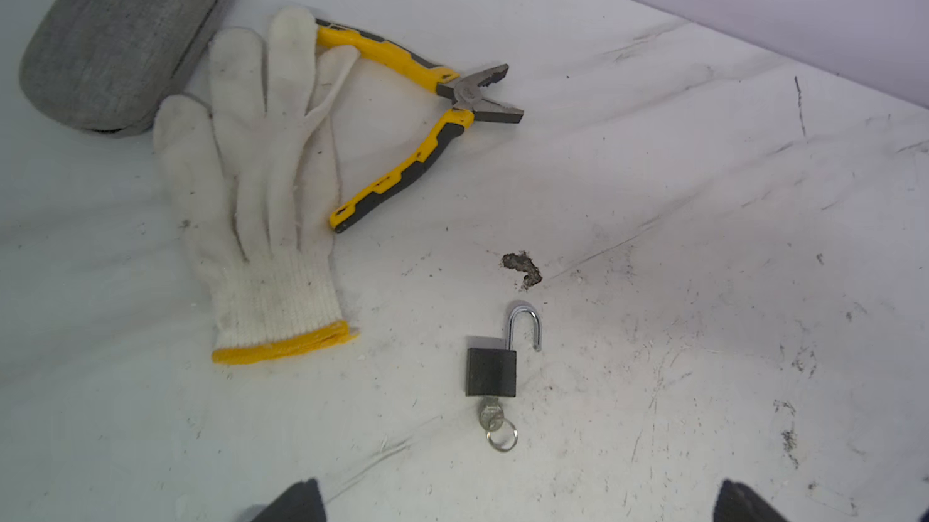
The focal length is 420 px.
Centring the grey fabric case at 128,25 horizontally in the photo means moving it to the right.
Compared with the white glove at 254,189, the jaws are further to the right in the image.
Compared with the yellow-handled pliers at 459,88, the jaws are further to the right in the image.
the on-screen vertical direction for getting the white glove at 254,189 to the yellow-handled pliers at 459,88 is up
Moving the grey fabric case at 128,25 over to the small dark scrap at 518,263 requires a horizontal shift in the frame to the right.
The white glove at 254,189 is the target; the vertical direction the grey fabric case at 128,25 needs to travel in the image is down.
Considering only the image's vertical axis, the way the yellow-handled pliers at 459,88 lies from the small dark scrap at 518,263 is up.
